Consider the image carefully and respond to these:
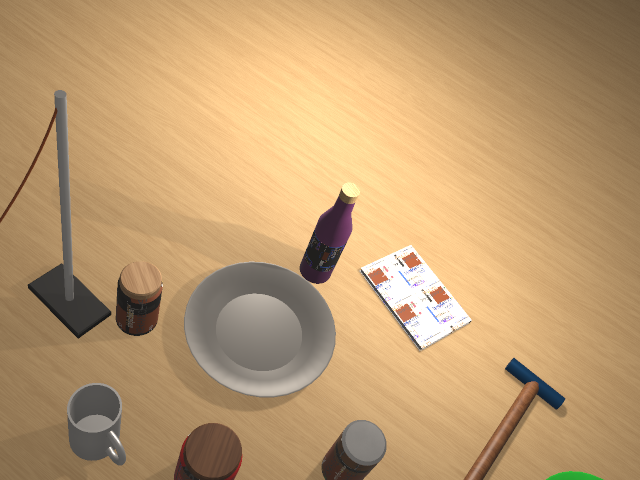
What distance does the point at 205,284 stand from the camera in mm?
1196

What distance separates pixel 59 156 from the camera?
860 millimetres

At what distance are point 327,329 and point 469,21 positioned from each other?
3.620 feet

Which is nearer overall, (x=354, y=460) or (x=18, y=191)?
(x=18, y=191)

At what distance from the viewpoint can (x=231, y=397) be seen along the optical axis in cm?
111.2

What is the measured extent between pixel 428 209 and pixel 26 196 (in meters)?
0.771

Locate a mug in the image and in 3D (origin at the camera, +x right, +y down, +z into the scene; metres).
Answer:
[95, 415], at (-0.329, 0.257, 1.038)

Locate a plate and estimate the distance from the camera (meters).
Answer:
(259, 329), 1.192 meters

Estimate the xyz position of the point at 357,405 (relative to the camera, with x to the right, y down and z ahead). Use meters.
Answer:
(0.061, 0.271, 1.159)

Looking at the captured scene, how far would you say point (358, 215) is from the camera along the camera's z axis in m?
1.404

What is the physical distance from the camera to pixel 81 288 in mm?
1141

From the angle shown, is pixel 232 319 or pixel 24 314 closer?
pixel 24 314

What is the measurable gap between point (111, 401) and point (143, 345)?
5.86 inches

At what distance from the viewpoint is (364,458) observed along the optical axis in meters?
0.978

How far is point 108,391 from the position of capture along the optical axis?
0.970 meters

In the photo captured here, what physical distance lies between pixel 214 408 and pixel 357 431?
0.236 metres

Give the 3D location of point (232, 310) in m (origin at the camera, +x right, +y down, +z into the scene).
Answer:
(-0.148, 0.120, 1.200)

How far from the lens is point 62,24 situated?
1511 millimetres
